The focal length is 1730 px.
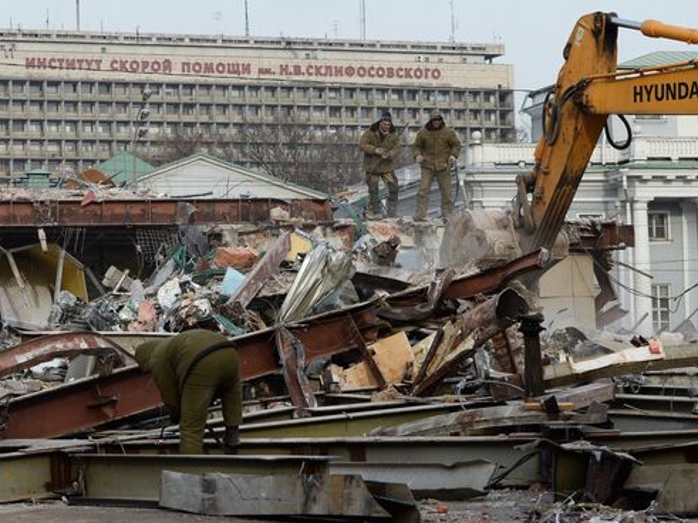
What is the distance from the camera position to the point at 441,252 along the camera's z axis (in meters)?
22.4

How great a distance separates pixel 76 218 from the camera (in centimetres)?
2810

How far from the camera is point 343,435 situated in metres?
15.1

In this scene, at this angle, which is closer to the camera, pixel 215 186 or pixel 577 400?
pixel 577 400

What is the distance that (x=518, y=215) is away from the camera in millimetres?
20162

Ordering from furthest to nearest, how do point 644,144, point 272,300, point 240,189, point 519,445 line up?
point 644,144
point 240,189
point 272,300
point 519,445

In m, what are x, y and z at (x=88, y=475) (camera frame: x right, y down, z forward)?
(-2.02, 1.66, 13.43)

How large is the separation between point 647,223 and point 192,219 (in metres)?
32.8

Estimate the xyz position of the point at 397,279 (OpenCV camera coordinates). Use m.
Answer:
(0.60, 0.22, 21.57)

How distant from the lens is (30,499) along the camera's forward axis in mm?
13670

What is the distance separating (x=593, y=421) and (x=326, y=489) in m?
3.61

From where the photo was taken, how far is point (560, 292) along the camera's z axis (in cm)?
2872

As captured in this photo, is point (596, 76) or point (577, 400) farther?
point (596, 76)

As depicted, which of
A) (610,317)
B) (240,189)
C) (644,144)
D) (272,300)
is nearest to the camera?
(272,300)

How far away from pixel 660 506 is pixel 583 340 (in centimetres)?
1212

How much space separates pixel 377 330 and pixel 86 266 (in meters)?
13.3

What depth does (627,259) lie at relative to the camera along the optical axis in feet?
184

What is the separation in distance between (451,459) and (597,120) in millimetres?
6513

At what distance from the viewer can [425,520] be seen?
11576 mm

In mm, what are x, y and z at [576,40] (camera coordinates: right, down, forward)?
(2434, -2366, 18588)

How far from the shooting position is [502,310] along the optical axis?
54.9ft

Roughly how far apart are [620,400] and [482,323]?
4.97 ft

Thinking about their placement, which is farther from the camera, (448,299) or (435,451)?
(448,299)
